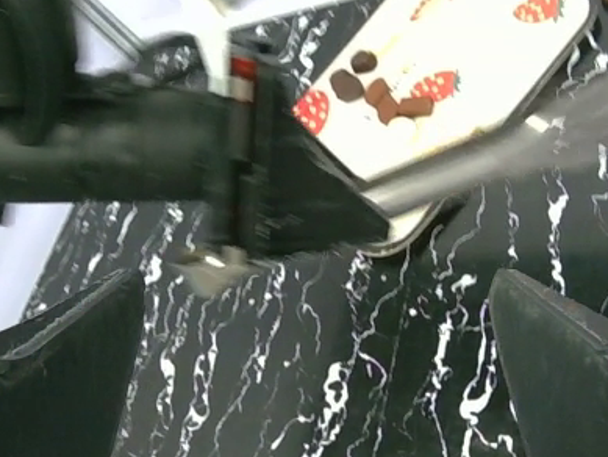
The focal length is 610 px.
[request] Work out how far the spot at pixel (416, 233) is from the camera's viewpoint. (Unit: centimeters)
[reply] 58.1 cm
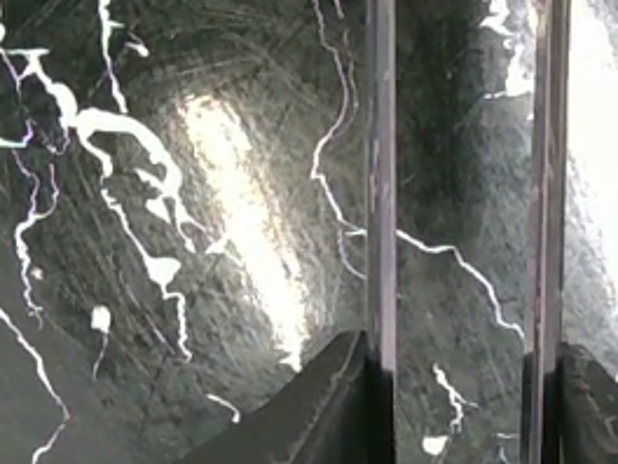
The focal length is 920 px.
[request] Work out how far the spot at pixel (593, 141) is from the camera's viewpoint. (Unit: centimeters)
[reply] 21.1 cm
